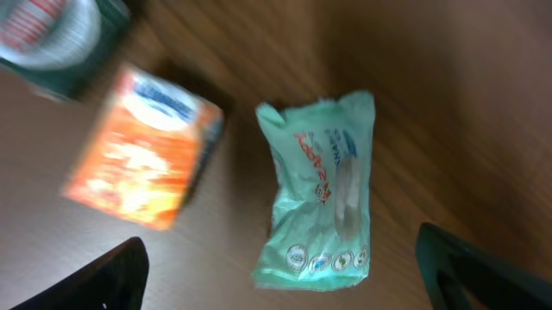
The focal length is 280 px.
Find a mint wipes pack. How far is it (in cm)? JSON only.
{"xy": [315, 257], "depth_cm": 15.4}
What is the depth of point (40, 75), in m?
0.139
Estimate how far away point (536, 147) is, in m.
0.221
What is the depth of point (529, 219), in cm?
21.9
